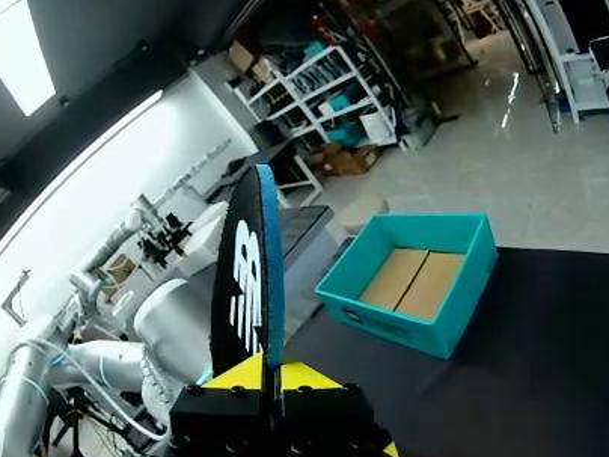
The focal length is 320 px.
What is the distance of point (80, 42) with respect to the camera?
2.47 meters

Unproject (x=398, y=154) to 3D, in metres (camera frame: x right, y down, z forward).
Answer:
(1.095, -0.849, 3.483)

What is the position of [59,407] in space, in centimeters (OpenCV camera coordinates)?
(-164.6, 123.3, 141.7)

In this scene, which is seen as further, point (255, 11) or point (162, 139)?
point (162, 139)

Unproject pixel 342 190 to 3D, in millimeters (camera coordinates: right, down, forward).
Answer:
(451, -439, 3669)

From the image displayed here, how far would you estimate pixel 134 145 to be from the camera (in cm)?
412.5

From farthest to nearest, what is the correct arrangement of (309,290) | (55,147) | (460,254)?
(55,147) > (309,290) > (460,254)

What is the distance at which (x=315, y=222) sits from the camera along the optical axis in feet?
5.01

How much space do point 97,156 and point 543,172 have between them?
5.22 m

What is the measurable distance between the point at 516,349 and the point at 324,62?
3.46 m

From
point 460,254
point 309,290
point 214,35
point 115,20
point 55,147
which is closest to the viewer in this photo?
point 460,254

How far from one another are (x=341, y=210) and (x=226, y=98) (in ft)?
9.41

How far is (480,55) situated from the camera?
4.50 metres

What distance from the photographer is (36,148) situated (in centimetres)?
320.8

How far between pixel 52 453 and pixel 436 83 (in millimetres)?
6527

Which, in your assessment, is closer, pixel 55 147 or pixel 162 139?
pixel 55 147

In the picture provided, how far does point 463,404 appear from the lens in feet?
1.55

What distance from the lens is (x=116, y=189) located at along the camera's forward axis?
399.8cm

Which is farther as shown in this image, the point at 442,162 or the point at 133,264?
the point at 133,264

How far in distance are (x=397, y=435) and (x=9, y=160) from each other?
5.19m

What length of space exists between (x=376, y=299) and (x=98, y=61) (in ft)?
14.66

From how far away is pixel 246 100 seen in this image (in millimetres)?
4745

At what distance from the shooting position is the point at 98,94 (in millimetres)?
3648
